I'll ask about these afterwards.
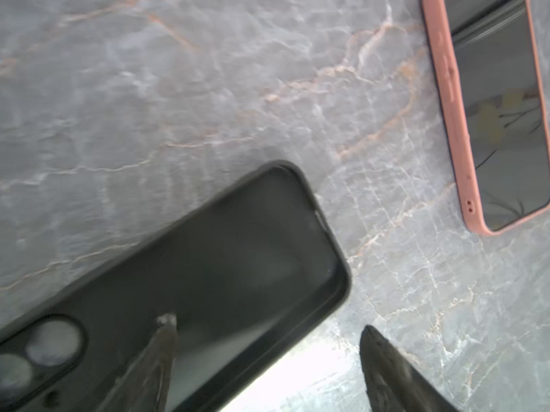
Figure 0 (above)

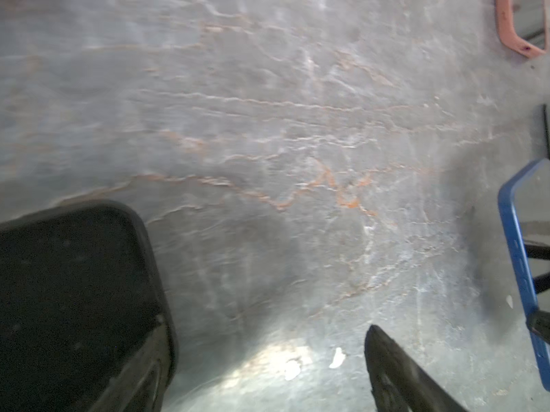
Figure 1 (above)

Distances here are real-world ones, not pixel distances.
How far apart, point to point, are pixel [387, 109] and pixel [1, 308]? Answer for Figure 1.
20.3 centimetres.

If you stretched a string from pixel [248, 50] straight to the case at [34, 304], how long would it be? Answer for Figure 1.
13.1 centimetres.

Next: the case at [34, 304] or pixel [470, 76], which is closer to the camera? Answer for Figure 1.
The case at [34, 304].

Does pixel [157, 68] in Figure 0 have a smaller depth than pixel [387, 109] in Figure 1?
Yes.

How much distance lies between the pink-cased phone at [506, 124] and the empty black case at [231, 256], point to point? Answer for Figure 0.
18.6 centimetres.

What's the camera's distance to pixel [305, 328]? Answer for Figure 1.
12.2 centimetres.

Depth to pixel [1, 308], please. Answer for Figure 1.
7.0 centimetres.

